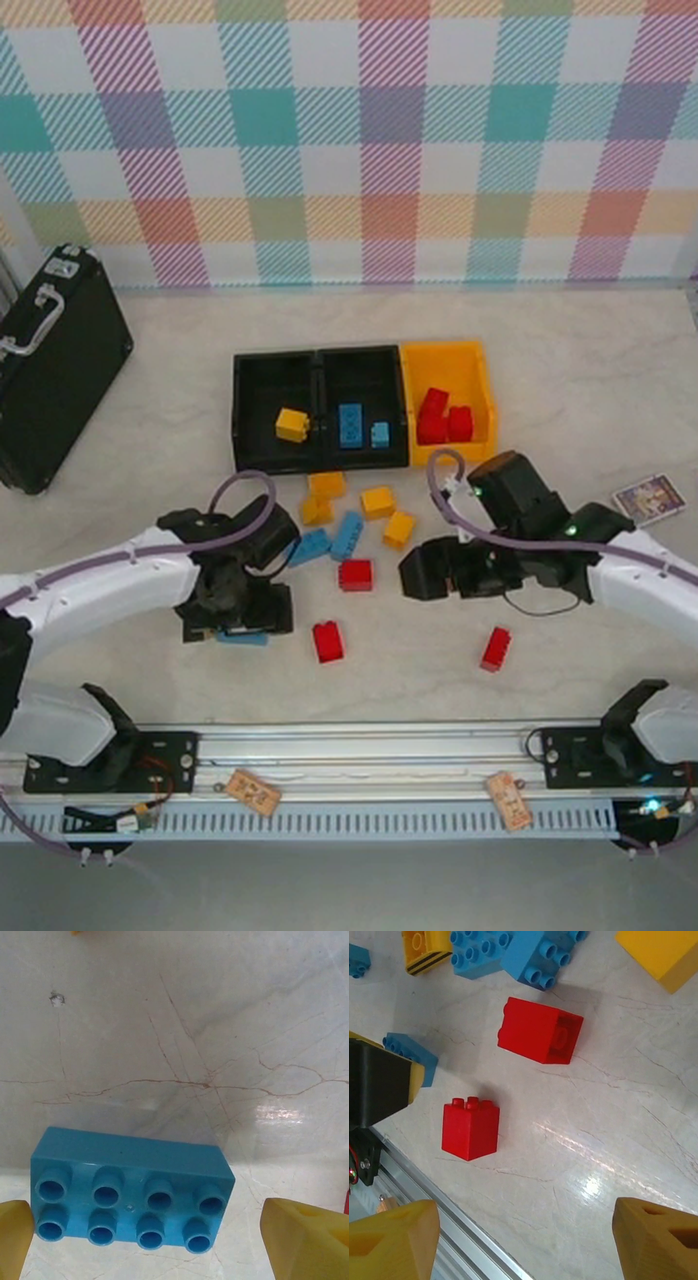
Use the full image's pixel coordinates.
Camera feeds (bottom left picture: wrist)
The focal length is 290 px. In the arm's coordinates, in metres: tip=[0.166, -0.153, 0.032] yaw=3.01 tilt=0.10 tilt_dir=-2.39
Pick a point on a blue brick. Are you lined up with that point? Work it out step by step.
Blue brick: pixel (132, 1196)
Where the gripper would land: (145, 1214)
Offset right in the image ≈ -0.004 m
Offset up in the image ≈ 0.007 m
Image right, in the arm's axes = (cos(yaw), sin(yaw)) = (cos(3.01), sin(3.01)) = (-0.991, 0.131)
Image up, in the arm's axes = (-sin(yaw), cos(yaw)) = (-0.131, -0.991)
Move = offset right · image right + offset up · image up = -0.004 · (-0.991, 0.131) + 0.007 · (-0.131, -0.991) = (0.003, -0.007) m
New position = tip + move = (0.166, -0.153) + (0.003, -0.007) = (0.169, -0.160) m
Length of the move = √(0.003² + (-0.007)²) = 0.008 m
Lined up (within 0.02 m)? 0.008 < 0.02, so yes
